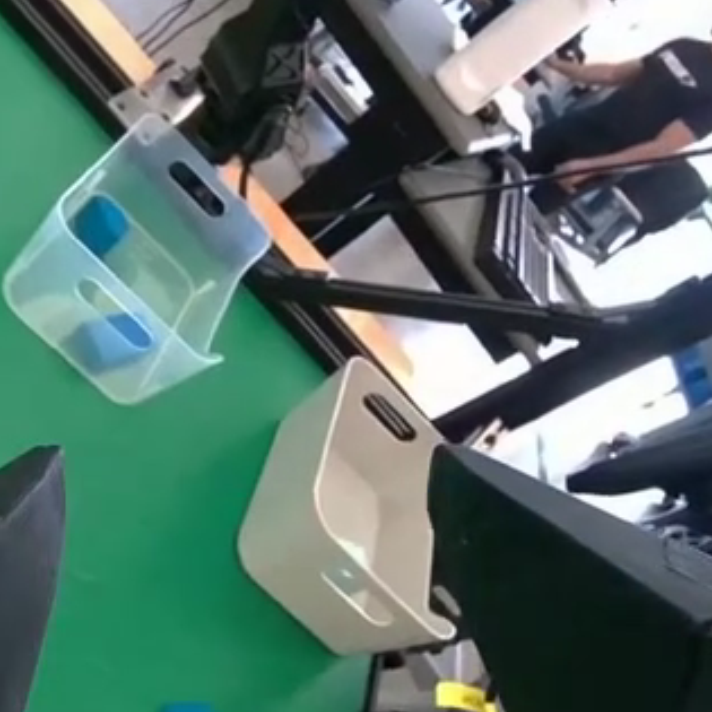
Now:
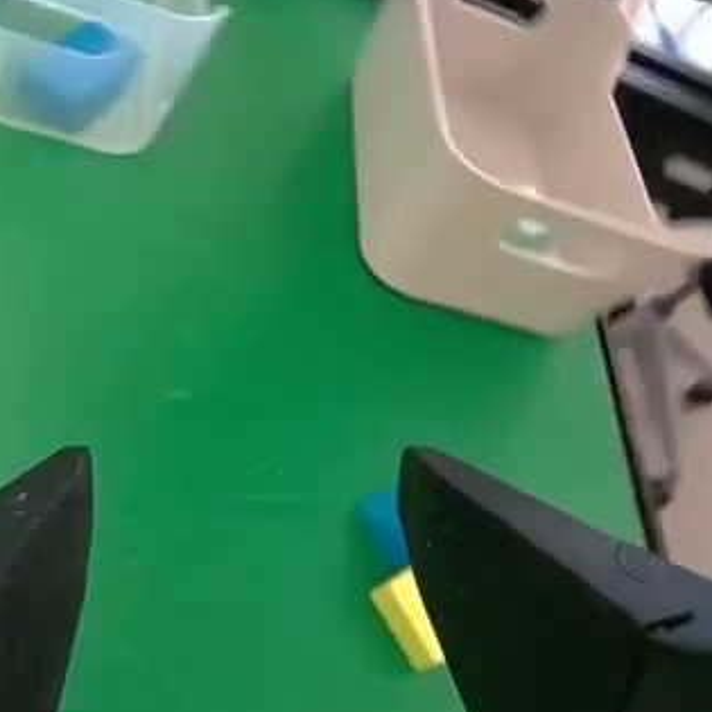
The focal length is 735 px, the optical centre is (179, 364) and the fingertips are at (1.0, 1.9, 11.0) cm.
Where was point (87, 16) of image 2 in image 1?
[137, 321]
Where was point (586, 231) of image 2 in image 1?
[377, 593]
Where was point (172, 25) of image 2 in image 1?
[184, 351]
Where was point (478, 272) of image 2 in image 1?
[303, 587]
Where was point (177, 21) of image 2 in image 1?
[188, 352]
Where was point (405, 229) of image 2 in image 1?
[269, 538]
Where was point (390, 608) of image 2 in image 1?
out of view
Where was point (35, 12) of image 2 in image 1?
[110, 304]
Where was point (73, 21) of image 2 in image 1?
[124, 313]
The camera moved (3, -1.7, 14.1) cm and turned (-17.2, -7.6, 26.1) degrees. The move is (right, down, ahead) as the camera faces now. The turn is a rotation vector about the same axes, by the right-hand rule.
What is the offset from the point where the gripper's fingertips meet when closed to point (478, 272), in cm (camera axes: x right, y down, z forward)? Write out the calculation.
Same point in image 1: (303, 587)
Lens distortion: small
Without the rotation = (303, 587) rotated by (17.2, 7.6, -26.1) degrees = (435, 272)
Parallax in x = 435 - 478 = -43 px
Pixels from centre = 435 - 179 = 256 px
Depth = (focal length * move right - pixels from centre * move ahead) / parallax = (735 * 3 - 256 * 14.1) / (-43) = (2205 - 3609.6) / (-43) = -1404.6 / (-43) = 32.7 cm
Right of the camera = (x - centre x) * depth / focal length = (478 - 179) * 32.7 / 735 = 13.3 cm
Down from the camera = (y - centre y) * depth / focal length = (272 - 364) * 32.7 / 735 = -4.1 cm
Offset = (right, down, depth) - fingertips = (13.3, -4.1, 32.7) - (1.0, 1.9, 11.0) = (12.3, -6.0, 21.7) cm
Would the fingertips close on that exact spot? no
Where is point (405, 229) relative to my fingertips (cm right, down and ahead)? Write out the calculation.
Same point in image 1: (269, 538)
Lens distortion: small
Without the rotation = (269, 538) rotated by (17.2, 7.6, -26.1) degrees = (384, 243)
Parallax in x = 384 - 405 = -21 px
Pixels from centre = 384 - 179 = 205 px
Depth = (focal length * move right - pixels from centre * move ahead) / parallax = (735 * 3 - 205 * 14.1) / (-21) = (2205 - 2890.5) / (-21) = -685.5 / (-21) = 32.6 cm
Right of the camera = (x - centre x) * depth / focal length = (405 - 179) * 32.6 / 735 = 10.0 cm
Down from the camera = (y - centre y) * depth / focal length = (229 - 364) * 32.6 / 735 = -6.0 cm
Offset = (right, down, depth) - fingertips = (10.0, -6.0, 32.6) - (1.0, 1.9, 11.0) = (9.0, -7.9, 21.6) cm
Would the fingertips close on that exact spot? no
